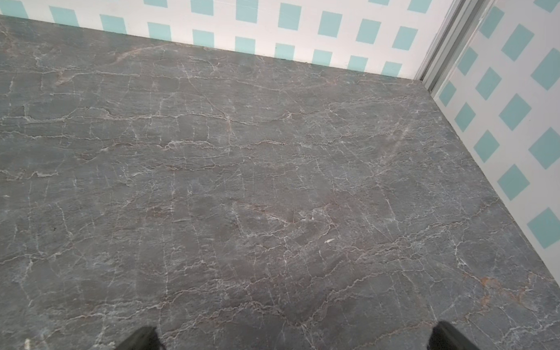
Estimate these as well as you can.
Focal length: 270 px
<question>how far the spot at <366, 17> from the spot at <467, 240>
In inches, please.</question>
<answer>Approx. 12.5 inches</answer>
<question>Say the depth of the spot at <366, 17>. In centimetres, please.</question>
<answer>Approx. 40.3 centimetres</answer>
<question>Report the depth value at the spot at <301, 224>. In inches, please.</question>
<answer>Approx. 8.5 inches</answer>
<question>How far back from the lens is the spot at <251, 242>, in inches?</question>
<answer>Approx. 7.9 inches</answer>
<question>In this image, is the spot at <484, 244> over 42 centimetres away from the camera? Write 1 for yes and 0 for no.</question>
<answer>0</answer>
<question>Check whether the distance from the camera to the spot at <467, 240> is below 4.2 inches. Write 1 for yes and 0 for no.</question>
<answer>0</answer>
